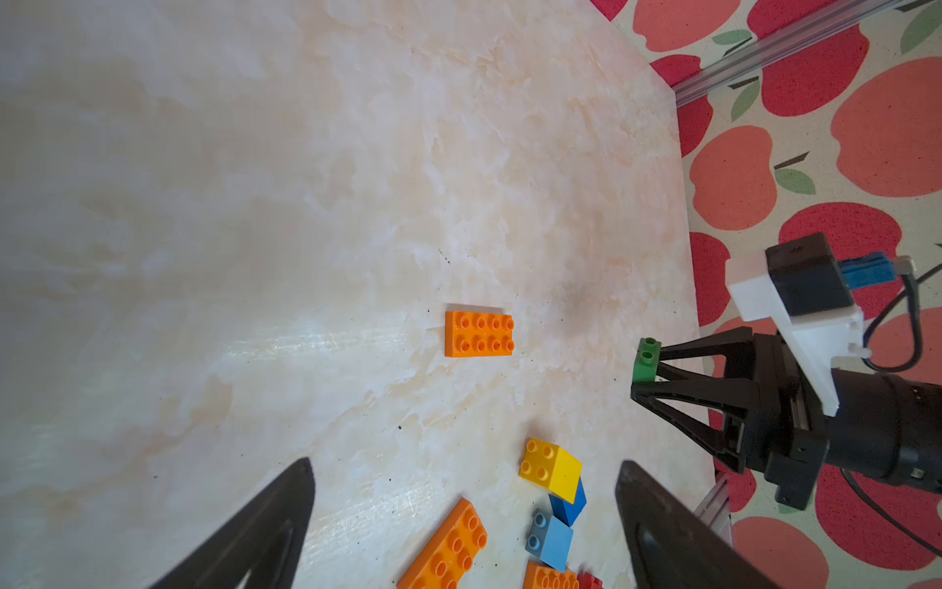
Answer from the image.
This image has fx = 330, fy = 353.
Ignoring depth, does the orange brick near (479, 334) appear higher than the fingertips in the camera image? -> Yes.
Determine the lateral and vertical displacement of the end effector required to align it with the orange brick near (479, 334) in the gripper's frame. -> Aligning the claw with the orange brick near (479, 334) in gripper coordinates takes 0.011 metres right and 0.058 metres down.
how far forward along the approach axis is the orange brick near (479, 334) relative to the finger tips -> Depth-wise, along the approach, the orange brick near (479, 334) lies in front of the fingers by 0.152 metres.
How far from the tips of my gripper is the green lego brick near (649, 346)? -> The distance from the fingertips to the green lego brick near (649, 346) is 0.220 metres.
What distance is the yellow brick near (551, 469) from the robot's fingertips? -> Measured from the fingertips, the yellow brick near (551, 469) is 0.202 metres away.
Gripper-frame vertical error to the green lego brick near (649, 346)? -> The up/down offset of the green lego brick near (649, 346) from the tool axis, in the gripper frame, is 0.068 metres down.
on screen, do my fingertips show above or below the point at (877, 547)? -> In the photo, the fingertips are above the point at (877, 547).
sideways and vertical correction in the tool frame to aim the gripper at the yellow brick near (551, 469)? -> The in-plane displacement from the gripper axis to the yellow brick near (551, 469) amounts to 0.070 metres right and 0.153 metres down.
